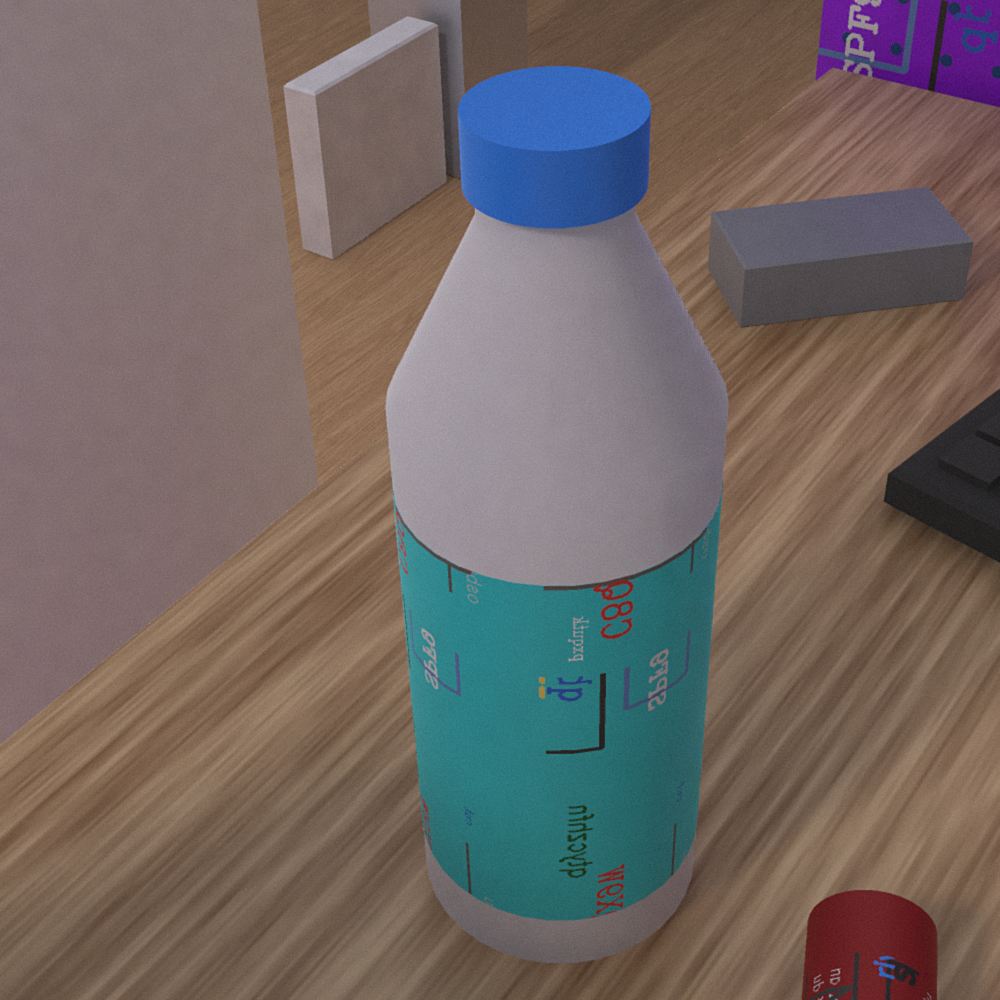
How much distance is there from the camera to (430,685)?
11.94 inches

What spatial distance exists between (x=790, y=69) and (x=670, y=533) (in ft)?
8.342

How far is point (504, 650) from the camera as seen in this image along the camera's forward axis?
0.926 ft

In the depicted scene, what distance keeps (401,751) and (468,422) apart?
14.7cm

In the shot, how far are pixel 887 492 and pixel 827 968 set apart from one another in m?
0.174

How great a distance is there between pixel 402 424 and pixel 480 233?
0.037 meters

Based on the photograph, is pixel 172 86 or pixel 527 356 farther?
pixel 172 86

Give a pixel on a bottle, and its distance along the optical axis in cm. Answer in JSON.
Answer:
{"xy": [557, 532], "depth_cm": 26.3}

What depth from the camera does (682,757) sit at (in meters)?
0.315

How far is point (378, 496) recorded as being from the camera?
463 millimetres

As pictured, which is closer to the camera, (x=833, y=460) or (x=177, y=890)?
(x=177, y=890)

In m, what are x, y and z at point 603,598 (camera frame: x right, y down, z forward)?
(0.018, 0.017, 0.273)

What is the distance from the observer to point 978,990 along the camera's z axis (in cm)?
33.0

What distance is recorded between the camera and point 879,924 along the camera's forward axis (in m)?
0.313

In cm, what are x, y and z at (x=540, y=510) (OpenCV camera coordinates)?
(0.7, 0.2, 26.0)

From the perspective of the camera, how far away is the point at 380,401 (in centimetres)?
195.5

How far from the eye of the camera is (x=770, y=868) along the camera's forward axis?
0.356 m
